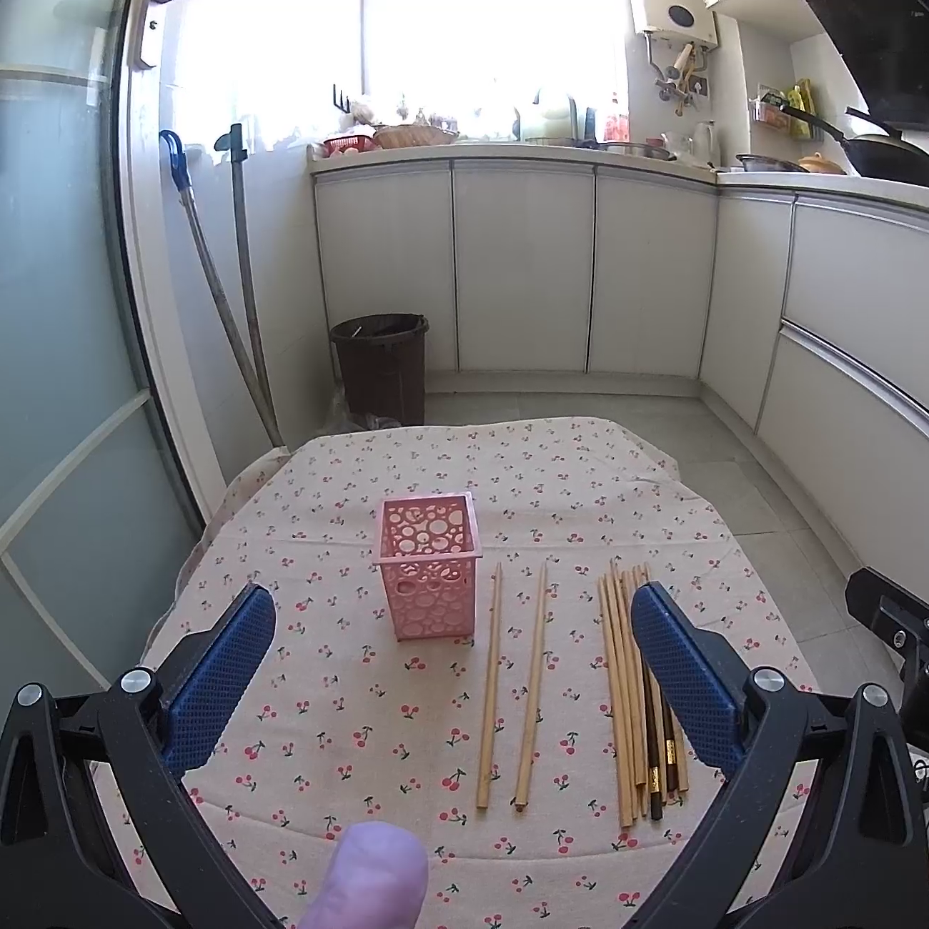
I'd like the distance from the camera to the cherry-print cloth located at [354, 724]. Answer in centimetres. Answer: ~28.5 cm
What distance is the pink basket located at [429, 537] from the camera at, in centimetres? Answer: ~37.0 cm
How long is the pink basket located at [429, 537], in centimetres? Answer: ~11.7 cm
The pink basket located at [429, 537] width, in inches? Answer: ~2.7 in
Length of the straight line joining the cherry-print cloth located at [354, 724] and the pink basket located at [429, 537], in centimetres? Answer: ~16.8 cm
